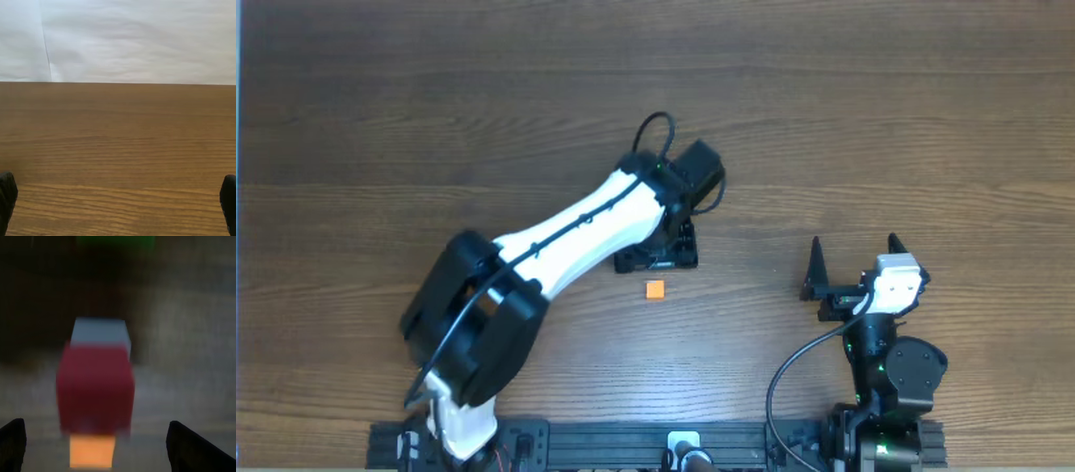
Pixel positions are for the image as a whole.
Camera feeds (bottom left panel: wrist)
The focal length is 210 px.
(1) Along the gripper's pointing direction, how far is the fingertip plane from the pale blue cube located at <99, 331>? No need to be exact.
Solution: 0.02 m
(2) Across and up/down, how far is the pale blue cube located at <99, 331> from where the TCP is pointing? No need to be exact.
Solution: right 0.00 m / up 0.04 m
